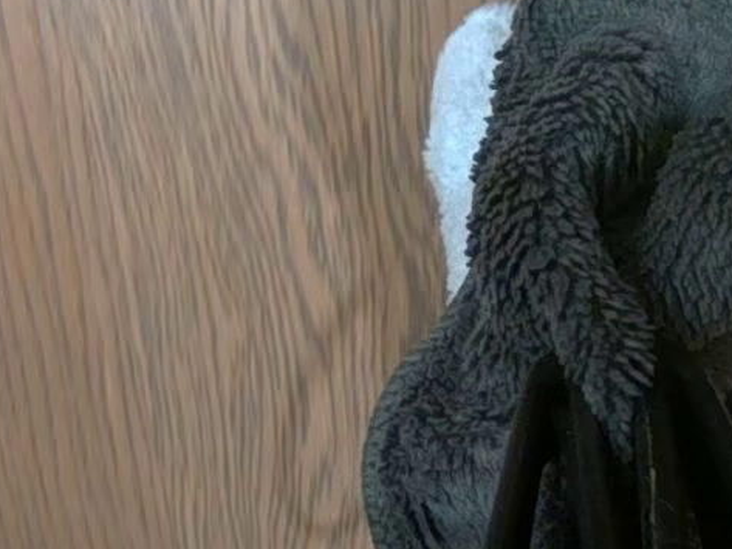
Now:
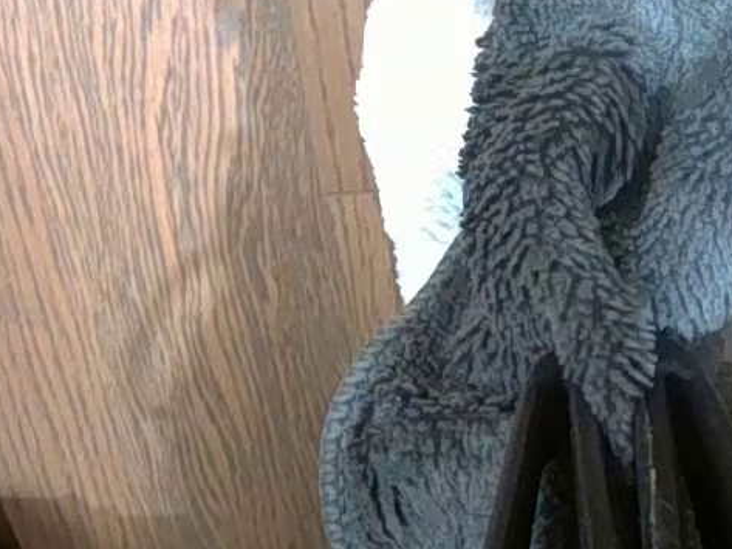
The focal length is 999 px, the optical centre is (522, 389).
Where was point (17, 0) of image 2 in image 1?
[189, 453]
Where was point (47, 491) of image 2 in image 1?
out of view
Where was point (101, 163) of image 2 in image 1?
out of view
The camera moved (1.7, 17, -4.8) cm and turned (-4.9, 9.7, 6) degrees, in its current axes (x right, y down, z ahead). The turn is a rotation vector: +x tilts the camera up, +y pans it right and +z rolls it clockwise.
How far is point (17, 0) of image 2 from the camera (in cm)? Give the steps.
In image 1: (189, 453)
Lens distortion: small
Without the rotation = (189, 453) rotated by (4.9, -9.7, -6) degrees = (-6, 415)
Disparity in y = 415 − 0 = 415 px
Pixels from centre = 415 − 389 = 26 px
Depth = (focal length × move down − pixels from centre × move ahead) ÷ disparity = (999 × 17 − 26 × (-4.8)) ÷ 415 = (16983 − (-124.8)) ÷ 415 = 17107.8 ÷ 415 = 41.2 cm
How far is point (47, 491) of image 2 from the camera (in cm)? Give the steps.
In image 1: out of view, so can't triangulate
Depth by eye ≈ 51.6 cm
